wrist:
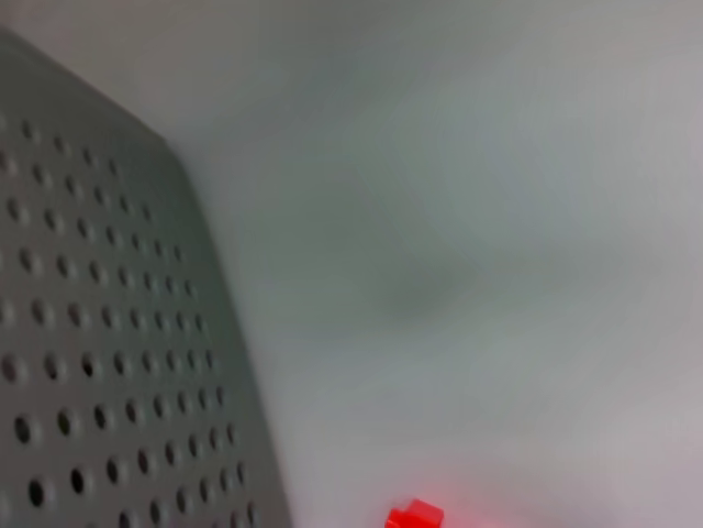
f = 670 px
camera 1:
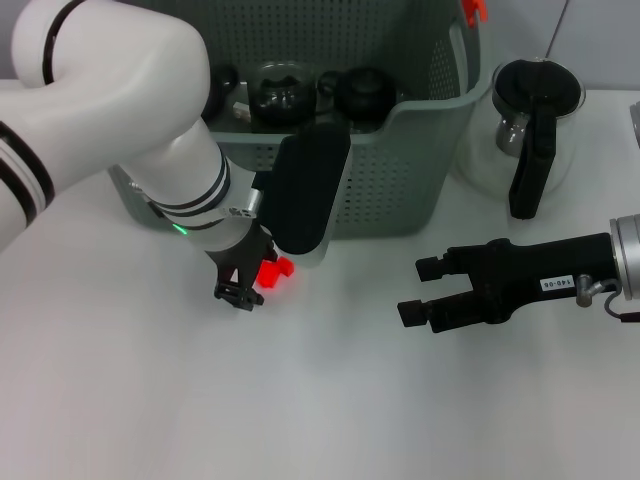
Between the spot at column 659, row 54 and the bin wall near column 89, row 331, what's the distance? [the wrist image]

167 millimetres

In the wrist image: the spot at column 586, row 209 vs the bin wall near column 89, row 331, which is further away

the spot at column 586, row 209

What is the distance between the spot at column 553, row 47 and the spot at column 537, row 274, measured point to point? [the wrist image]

67 millimetres

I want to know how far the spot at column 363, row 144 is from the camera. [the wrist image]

210 millimetres

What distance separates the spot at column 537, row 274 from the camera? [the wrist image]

193 millimetres

